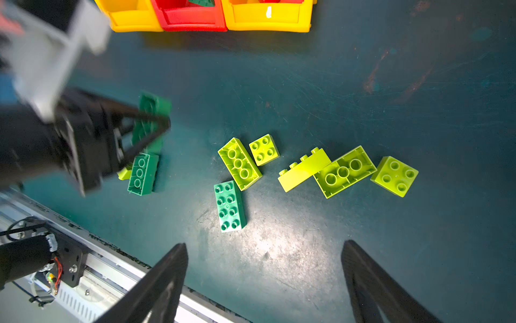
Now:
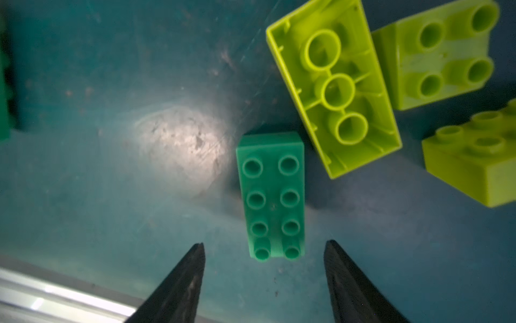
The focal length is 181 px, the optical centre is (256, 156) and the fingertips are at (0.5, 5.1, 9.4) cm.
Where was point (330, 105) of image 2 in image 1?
[236, 167]
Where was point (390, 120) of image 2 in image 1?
[255, 169]
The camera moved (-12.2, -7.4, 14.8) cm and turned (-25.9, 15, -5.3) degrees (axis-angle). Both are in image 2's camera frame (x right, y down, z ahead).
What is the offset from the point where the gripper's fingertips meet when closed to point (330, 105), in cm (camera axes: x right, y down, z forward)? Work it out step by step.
In image 1: (236, 167)
Lens distortion: small
Without the rotation = (236, 167) rotated by (25.9, -15, 5.3) degrees = (184, 74)
Disparity in x = 184 − 330 = -146 px
Pixels from centre = 184 − 256 = -72 px
Depth = (focal length × move right − pixels from centre × move ahead) ÷ disparity = (181 × (-12.2) − (-72) × 14.8) ÷ (-146) = (-2208.2 − (-1065.6)) ÷ (-146) = -1142.6 ÷ (-146) = 7.8 cm
Right of the camera = (x − centre x) × depth ÷ focal length = (330 − 256) × 7.8 ÷ 181 = 3.2 cm
Down from the camera = (y − centre y) × depth ÷ focal length = (105 − 156) × 7.8 ÷ 181 = -2.2 cm
From the fingertips = (right, down, depth) − fingertips = (3.2, -2.2, 7.8) − (0.5, 5.1, 9.4) = (2.7, -7.3, -1.6) cm
Between the fingers? no
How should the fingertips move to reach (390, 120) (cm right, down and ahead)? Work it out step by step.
In image 1: (255, 169)
Lens distortion: small
Without the rotation = (255, 169) rotated by (25.9, -15, 5.3) degrees = (206, 79)
Disparity in x = 206 − 390 = -184 px
Pixels from centre = 206 − 256 = -50 px
Depth = (focal length × move right − pixels from centre × move ahead) ÷ disparity = (181 × (-12.2) − (-50) × 14.8) ÷ (-184) = (-2208.2 − (-740)) ÷ (-184) = -1468.2 ÷ (-184) = 8.0 cm
Right of the camera = (x − centre x) × depth ÷ focal length = (390 − 256) × 8.0 ÷ 181 = 5.9 cm
Down from the camera = (y − centre y) × depth ÷ focal length = (120 − 156) × 8.0 ÷ 181 = -1.6 cm
From the fingertips = (right, down, depth) − fingertips = (5.9, -1.6, 8.0) − (0.5, 5.1, 9.4) = (5.4, -6.7, -1.4) cm
Between the fingers? no
